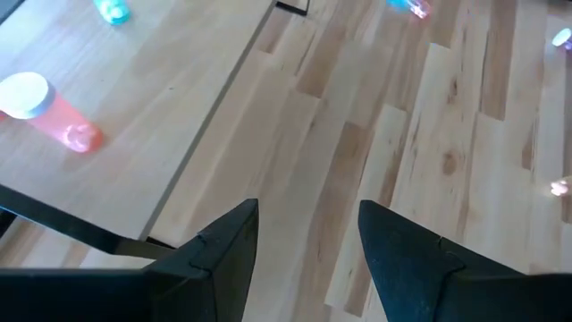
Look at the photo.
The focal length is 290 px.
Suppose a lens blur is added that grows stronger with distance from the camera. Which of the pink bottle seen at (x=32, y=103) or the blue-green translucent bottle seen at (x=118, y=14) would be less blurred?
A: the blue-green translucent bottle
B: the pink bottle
B
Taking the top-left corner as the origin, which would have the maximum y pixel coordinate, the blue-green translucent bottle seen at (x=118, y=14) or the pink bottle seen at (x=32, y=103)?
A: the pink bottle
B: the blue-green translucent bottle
A
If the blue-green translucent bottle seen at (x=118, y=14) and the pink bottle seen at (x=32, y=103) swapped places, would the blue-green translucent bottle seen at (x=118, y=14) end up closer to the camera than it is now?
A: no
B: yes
B
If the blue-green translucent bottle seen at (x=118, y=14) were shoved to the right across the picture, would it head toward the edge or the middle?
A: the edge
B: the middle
B
